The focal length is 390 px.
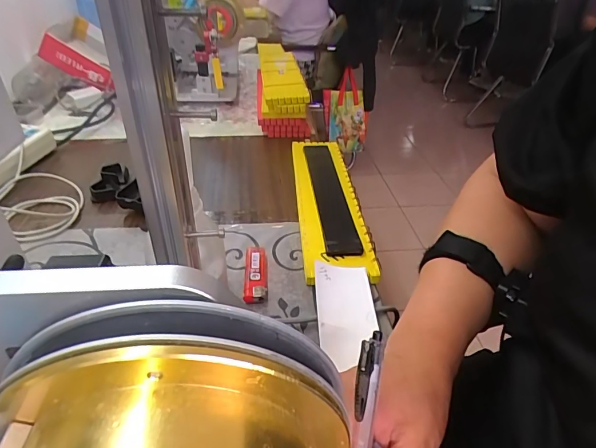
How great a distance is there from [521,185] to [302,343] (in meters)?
0.27

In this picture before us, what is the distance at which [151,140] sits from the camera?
0.21m

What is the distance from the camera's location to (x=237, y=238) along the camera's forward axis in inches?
19.27

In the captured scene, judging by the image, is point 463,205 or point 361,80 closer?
point 463,205

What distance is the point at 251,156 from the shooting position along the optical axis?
2.201ft

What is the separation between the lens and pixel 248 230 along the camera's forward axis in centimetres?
50.6

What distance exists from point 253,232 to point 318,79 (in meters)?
1.40

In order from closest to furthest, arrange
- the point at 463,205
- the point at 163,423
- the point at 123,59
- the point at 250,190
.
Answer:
the point at 163,423, the point at 123,59, the point at 463,205, the point at 250,190

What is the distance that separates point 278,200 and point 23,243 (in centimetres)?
31.9

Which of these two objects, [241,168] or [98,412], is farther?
[241,168]

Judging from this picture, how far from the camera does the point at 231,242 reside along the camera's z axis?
48.2 centimetres

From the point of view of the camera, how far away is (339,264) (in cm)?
43.1

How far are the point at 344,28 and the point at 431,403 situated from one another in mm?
1976

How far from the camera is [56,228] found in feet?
1.62

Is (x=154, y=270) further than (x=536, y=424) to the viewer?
No

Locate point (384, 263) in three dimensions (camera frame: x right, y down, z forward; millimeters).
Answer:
(327, 150, 1489)

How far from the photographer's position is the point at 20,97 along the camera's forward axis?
0.82 meters

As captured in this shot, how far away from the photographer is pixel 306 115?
72.9cm

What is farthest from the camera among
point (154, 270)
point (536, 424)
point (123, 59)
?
point (536, 424)

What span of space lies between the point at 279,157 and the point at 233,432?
616 mm

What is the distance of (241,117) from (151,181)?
0.64 m

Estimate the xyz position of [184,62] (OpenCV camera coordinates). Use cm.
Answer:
(-29.2, -41.6, 101.5)

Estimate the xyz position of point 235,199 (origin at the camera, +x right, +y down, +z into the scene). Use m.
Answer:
(-0.087, -0.034, 0.551)
